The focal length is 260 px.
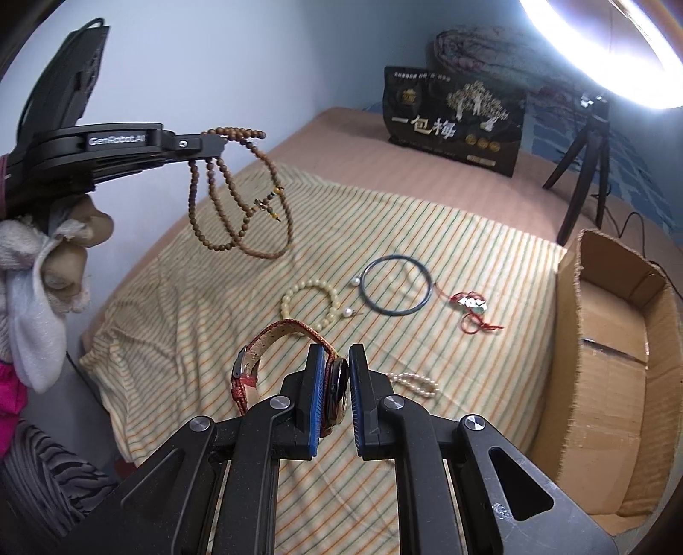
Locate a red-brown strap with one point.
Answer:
(273,337)

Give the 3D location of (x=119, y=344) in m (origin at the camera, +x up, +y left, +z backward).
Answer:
(-0.084, 0.297, -0.263)

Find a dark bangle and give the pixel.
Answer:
(397,285)

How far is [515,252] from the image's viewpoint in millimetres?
237

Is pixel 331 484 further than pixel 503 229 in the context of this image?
No

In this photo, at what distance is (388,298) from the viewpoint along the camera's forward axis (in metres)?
0.24

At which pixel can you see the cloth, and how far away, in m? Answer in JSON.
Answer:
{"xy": [470, 255], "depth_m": 0.248}

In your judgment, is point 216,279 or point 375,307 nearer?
point 375,307

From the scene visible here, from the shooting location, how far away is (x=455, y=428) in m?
0.07

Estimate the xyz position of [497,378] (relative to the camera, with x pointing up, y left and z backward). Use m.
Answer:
(-0.076, -0.129, -0.173)

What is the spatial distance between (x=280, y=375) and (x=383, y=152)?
37.7cm

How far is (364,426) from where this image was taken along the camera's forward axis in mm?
68

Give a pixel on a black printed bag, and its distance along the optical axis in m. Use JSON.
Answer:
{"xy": [455, 115], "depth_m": 0.311}

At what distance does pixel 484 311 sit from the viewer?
208 millimetres

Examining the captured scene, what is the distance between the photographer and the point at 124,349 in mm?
258

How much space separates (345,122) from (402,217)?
0.35 metres

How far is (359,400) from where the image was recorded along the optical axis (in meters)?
0.08

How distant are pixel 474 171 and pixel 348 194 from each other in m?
0.20

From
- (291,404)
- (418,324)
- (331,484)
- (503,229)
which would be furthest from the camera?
(503,229)

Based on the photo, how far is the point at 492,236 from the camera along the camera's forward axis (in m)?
0.26

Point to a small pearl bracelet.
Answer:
(416, 382)

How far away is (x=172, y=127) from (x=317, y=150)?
0.27m

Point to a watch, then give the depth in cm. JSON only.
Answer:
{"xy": [337, 384], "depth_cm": 11.0}
